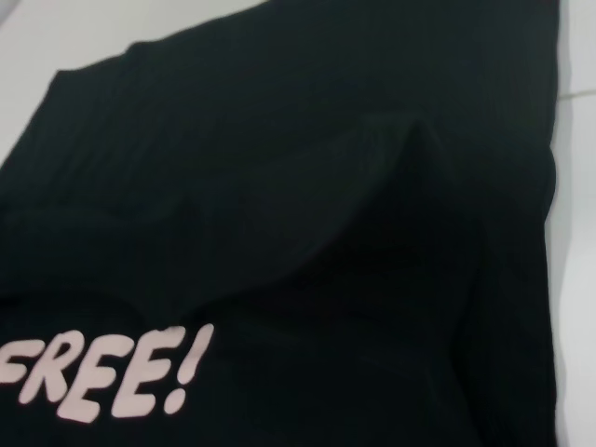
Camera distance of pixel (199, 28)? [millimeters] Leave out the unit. 566
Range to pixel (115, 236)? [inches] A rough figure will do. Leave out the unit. 16
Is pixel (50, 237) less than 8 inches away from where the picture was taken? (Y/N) N
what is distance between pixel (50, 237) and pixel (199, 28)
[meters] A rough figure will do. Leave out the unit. 0.26
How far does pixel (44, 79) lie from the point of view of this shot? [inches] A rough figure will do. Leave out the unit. 27
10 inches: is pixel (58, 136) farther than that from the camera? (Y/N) Y
